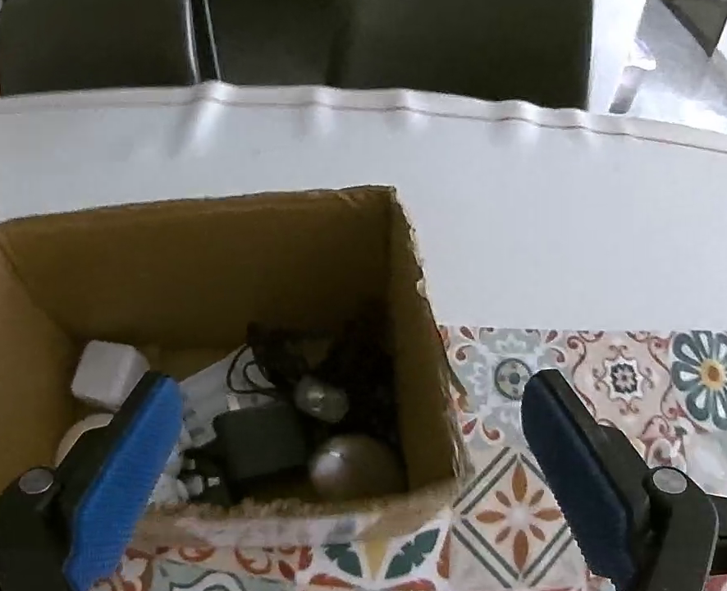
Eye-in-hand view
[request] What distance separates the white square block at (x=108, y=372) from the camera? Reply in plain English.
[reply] Estimated at 30.4 centimetres.
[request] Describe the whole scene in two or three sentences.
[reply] An open cardboard box holding a jumble of small items, including a white block, dark cables and rounded objects, sits between two gripper fingers. Beneath and beside it is a surface with a colorful floral tile pattern, next to a plain white covering. Dark panels, possibly chair backs, are visible along the top.
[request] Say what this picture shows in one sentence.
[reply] The picture shows a gripper's two fingers in front of an open cardboard box of assorted small items on a surface with white and tile-patterned areas.
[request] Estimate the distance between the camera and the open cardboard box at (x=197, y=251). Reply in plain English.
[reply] Estimated at 26.4 centimetres.
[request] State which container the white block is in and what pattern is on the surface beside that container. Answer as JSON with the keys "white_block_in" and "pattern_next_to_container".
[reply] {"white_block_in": "open cardboard box", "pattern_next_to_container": "colorful floral tile pattern"}
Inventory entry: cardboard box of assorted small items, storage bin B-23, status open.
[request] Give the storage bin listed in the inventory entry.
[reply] The storage bin listed is B-23.
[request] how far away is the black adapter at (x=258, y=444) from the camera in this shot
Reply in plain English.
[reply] It's 28.0 centimetres away.
